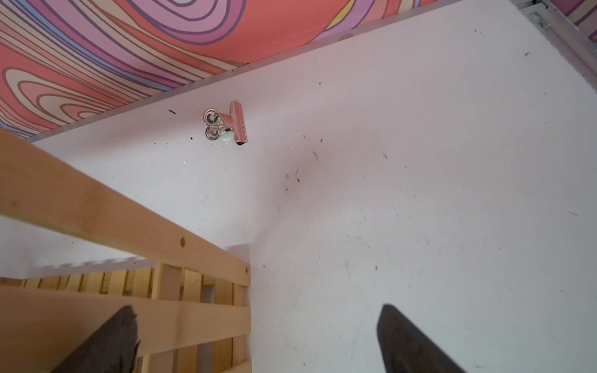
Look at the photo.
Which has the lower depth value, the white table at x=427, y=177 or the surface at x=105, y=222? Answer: the surface at x=105, y=222
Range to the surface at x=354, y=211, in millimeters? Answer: approx. 293 millimeters
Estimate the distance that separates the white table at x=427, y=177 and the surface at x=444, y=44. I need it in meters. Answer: approx. 0.175 meters
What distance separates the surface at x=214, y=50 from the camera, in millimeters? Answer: approx. 393 millimeters
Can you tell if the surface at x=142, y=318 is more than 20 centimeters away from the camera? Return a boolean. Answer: false
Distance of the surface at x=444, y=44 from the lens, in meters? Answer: approx. 0.355 meters
